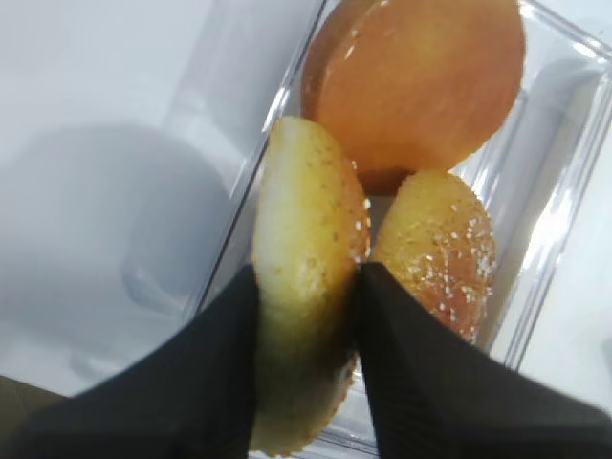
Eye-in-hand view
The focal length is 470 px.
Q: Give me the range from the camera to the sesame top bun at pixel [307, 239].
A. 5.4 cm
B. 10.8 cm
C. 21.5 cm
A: B. 10.8 cm
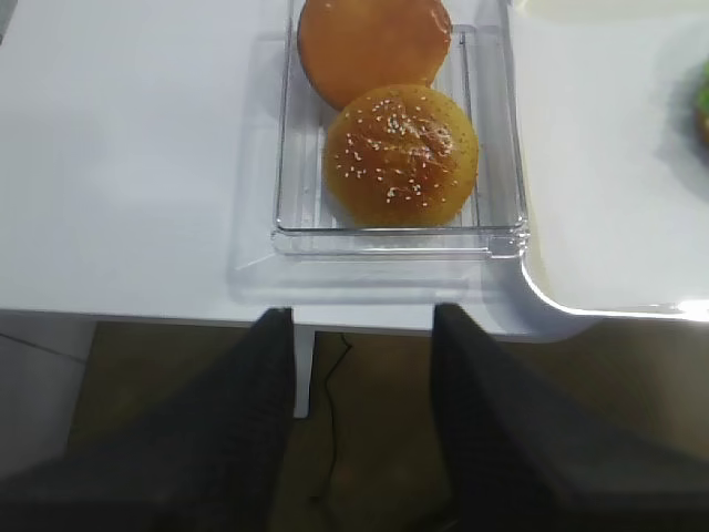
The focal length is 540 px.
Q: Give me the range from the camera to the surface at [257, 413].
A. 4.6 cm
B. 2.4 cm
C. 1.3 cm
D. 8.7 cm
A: D. 8.7 cm
